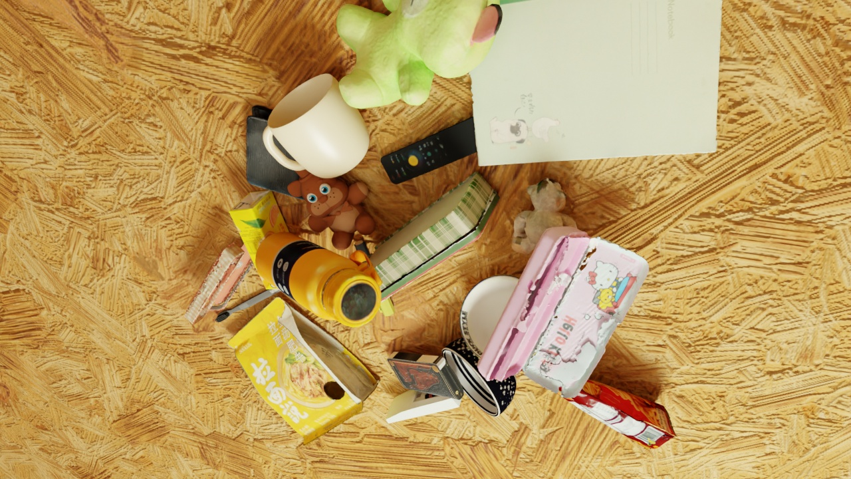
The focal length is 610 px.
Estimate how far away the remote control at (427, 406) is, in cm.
96.6
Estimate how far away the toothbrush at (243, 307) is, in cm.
98.8
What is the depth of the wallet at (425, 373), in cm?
92.4
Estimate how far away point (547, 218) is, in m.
0.70
